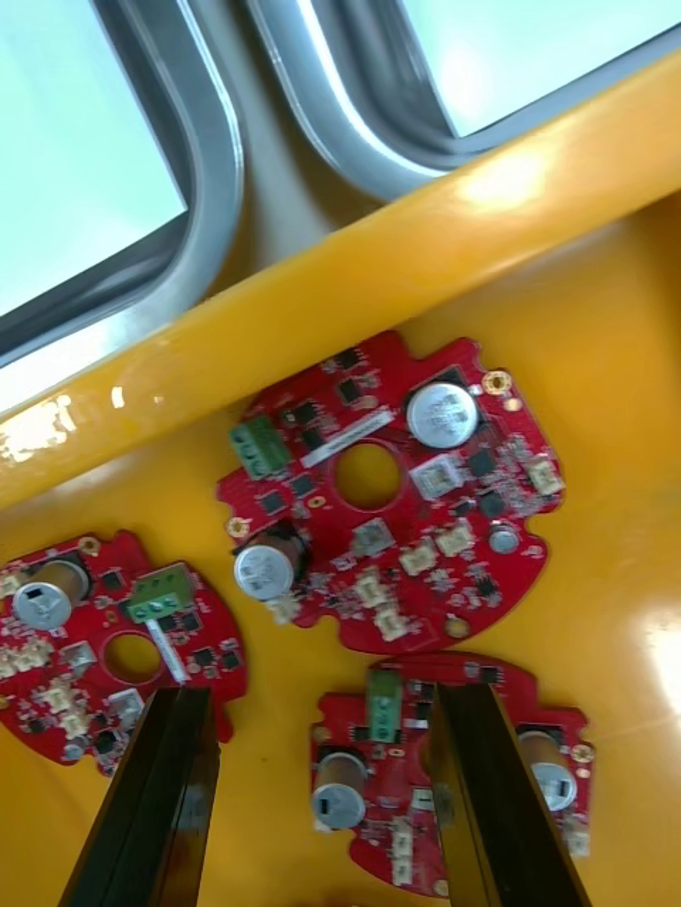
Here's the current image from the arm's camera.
Q: The green connector seen at <169, 590>: how long? Tell me briefly.
A: Estimated 1.9 centimetres.
Q: What's the green connector seen at <169, 590>'s width? Answer in a sentence.
A: I'd estimate 1.3 centimetres.
Q: Camera-to-red circuit board seen at <112, 571> range? Answer in a sentence.
A: Its depth is about 17.5 centimetres.
